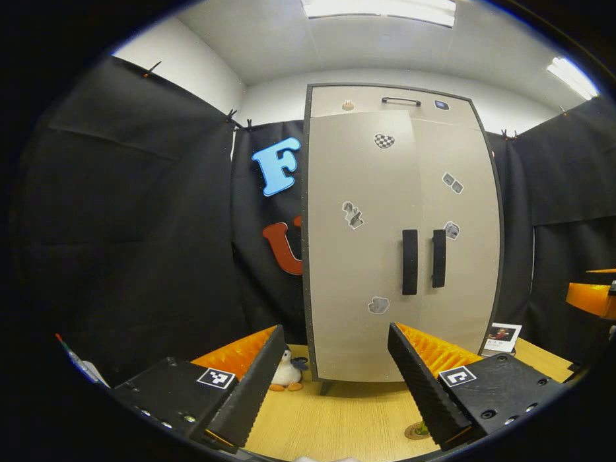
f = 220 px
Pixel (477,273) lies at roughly 16.9 in from the camera.
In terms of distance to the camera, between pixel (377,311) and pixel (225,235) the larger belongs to pixel (225,235).
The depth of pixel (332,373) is 19.6 in.
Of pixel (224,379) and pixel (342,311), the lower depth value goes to pixel (224,379).
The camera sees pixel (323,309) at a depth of 19.6 in.
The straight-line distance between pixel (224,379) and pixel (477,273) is 24.0 in.
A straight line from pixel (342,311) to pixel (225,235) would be 34.6 in long.
